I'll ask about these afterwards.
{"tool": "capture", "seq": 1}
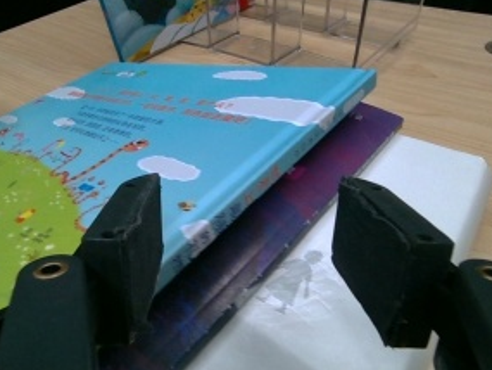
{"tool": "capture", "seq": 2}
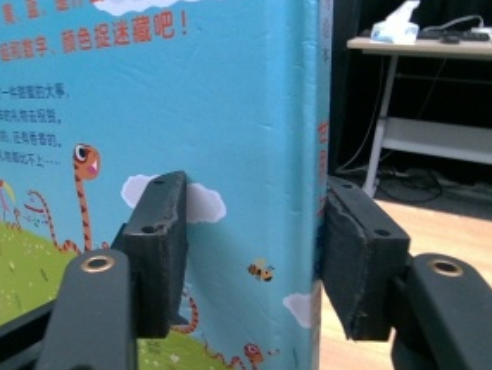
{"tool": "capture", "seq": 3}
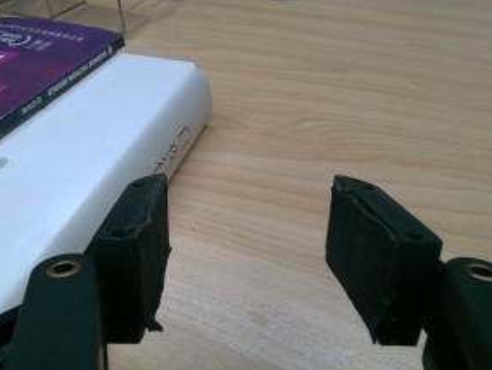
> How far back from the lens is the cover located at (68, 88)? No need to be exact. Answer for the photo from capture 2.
around 12 centimetres
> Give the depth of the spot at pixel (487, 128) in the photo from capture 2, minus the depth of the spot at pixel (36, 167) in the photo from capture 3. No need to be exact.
157 centimetres
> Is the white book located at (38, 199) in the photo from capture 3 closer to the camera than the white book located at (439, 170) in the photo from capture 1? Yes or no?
yes
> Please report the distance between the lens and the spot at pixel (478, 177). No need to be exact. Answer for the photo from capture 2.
around 197 centimetres
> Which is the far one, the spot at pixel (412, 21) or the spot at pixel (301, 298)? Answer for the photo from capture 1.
the spot at pixel (412, 21)
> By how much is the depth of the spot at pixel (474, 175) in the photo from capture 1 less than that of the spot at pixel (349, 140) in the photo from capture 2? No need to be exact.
169 centimetres
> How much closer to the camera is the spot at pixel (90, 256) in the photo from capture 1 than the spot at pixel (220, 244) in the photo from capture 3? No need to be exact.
10 centimetres
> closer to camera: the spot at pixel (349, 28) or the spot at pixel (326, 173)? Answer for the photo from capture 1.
the spot at pixel (326, 173)
